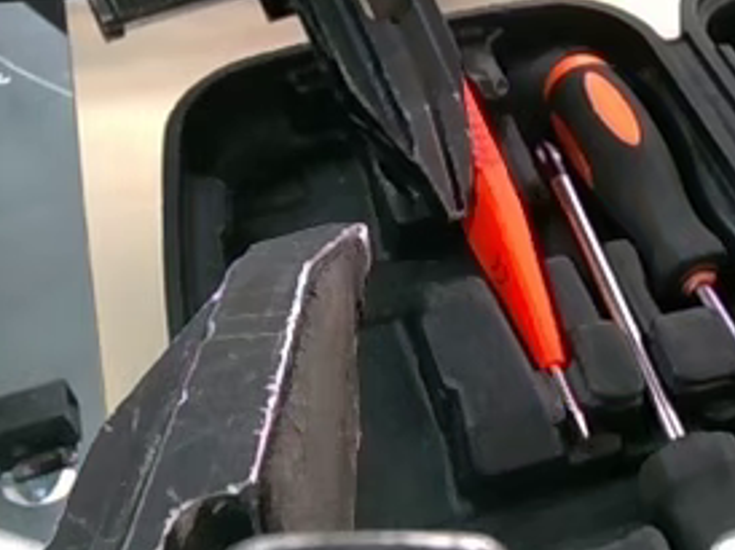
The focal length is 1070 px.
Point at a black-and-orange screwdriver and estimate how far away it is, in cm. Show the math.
Location: (618, 151)
Edges: (653, 278), (716, 236)
Apparent size = √((716 - 653)² + (278 - 236)²) = 76 px
True size ≈ 1.9 cm
Depth = focal length · true size / apparent size = 1070 · 1.9 / 76 = 26.8 cm
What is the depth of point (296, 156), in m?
0.297
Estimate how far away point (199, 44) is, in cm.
35.2
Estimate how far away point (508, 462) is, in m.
0.223
